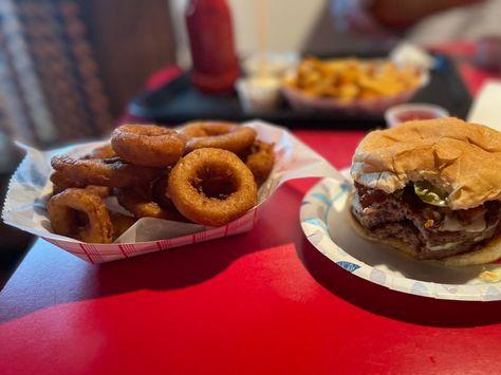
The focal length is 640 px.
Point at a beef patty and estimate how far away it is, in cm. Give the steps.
Position in the image: (424, 221)
Opposite edges: (352, 208), (494, 233)
Apparent size = √((494 - 352)² + (233 - 208)²) = 144 px
True size ≈ 8.7 cm
Distance from the camera = focal length × true size / apparent size = 640 × 8.7 / 144 = 38.7 cm
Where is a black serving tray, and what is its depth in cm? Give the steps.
Position in the image: (229, 107)
Opposite edges: (128, 110), (470, 97)
Apparent size = √((470 - 128)² + (110 - 97)²) = 342 px
True size ≈ 37.1 cm
Distance from the camera = focal length × true size / apparent size = 640 × 37.1 / 342 = 69.4 cm
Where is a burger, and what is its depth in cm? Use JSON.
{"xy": [443, 189], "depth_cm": 36.7}
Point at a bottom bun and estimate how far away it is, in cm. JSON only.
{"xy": [463, 259], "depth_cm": 38.3}
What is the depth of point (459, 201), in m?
0.354
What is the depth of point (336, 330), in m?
0.355
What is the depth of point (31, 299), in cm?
38.2
